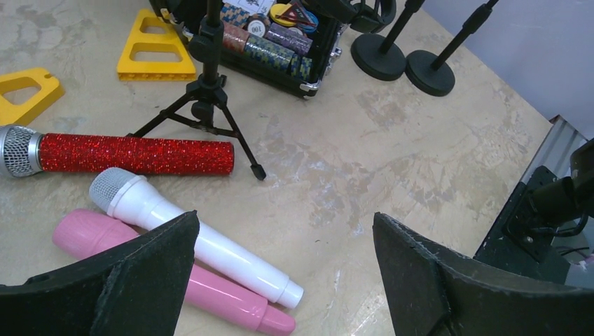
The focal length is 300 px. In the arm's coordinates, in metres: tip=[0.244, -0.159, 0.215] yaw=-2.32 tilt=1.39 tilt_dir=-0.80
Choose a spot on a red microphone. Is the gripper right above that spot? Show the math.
Red microphone: pixel (36, 152)
Going straight down, the gripper lands at: (243, 284)
Error right in the image ≈ -0.206 m
Error up in the image ≈ 0.102 m
Image right, in the arm's axes = (cos(yaw), sin(yaw)) = (cos(-2.32), sin(-2.32)) = (-0.681, -0.732)
Image up, in the arm's axes = (-sin(yaw), cos(yaw)) = (0.732, -0.681)
Move = error right × image right + error up × image up = -0.206 × (-0.681, -0.732) + 0.102 × (0.732, -0.681) = (0.215, 0.081) m
Target = tip + move = (0.244, -0.159) + (0.215, 0.081) = (0.459, -0.078) m
Distance to move = √(0.215² + 0.081²) = 0.230 m
Lined up (within 0.02 m)? 0.230 ≥ 0.02, so no
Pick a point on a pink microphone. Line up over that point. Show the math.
Pink microphone: pixel (90, 232)
Going straight down, the gripper lands at: (243, 284)
Error right in the image ≈ -0.140 m
Error up in the image ≈ 0.031 m
Image right, in the arm's axes = (cos(yaw), sin(yaw)) = (cos(-2.32), sin(-2.32)) = (-0.681, -0.732)
Image up, in the arm's axes = (-sin(yaw), cos(yaw)) = (0.732, -0.681)
Move = error right × image right + error up × image up = -0.140 × (-0.681, -0.732) + 0.031 × (0.732, -0.681) = (0.118, 0.081) m
Target = tip + move = (0.244, -0.159) + (0.118, 0.081) = (0.362, -0.078) m
Distance to move = √(0.118² + 0.081²) = 0.143 m
Lined up already (within 0.02 m)? 0.143 ≥ 0.02, so no
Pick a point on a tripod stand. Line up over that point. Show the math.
Tripod stand: pixel (204, 91)
Going straight down, the gripper lands at: (243, 284)
Error right in the image ≈ -0.065 m
Error up in the image ≈ 0.169 m
Image right, in the arm's axes = (cos(yaw), sin(yaw)) = (cos(-2.32), sin(-2.32)) = (-0.681, -0.732)
Image up, in the arm's axes = (-sin(yaw), cos(yaw)) = (0.732, -0.681)
Move = error right × image right + error up × image up = -0.065 × (-0.681, -0.732) + 0.169 × (0.732, -0.681) = (0.168, -0.068) m
Target = tip + move = (0.244, -0.159) + (0.168, -0.068) = (0.412, -0.227) m
Distance to move = √(0.168² + (-0.068)²) = 0.181 m
Lined up already (within 0.02 m)? 0.181 ≥ 0.02, so no
